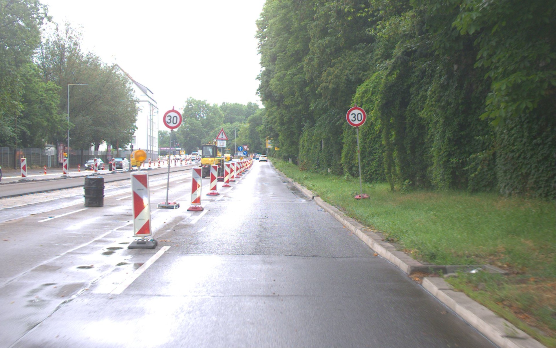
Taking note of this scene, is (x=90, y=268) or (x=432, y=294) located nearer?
(x=432, y=294)

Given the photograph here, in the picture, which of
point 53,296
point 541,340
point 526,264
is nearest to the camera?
point 541,340

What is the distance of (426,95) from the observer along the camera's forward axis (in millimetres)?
32818

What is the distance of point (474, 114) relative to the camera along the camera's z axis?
93.8 feet

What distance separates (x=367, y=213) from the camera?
22925 millimetres

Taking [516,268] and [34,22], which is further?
[34,22]

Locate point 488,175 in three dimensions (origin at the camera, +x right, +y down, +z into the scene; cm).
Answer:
(597, 15, 2785)

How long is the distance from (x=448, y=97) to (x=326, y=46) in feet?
86.6

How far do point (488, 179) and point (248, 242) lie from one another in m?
11.9

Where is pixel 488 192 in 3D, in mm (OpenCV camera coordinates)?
(5937, 601, 27761)

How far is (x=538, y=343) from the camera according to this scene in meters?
7.63

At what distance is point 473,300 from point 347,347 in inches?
99.9

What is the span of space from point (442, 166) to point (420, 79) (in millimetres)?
3065

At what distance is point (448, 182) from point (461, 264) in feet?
52.4

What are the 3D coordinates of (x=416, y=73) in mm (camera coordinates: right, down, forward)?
(4765, -3259, 33570)

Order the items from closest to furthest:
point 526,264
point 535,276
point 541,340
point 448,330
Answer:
point 541,340 < point 448,330 < point 535,276 < point 526,264

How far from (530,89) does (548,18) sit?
1461mm

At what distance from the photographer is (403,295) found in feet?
36.2

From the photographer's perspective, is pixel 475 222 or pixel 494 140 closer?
pixel 475 222

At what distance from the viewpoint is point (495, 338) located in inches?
326

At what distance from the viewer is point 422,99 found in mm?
32892

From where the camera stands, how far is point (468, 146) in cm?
2834

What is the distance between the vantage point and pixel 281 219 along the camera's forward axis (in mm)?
24774
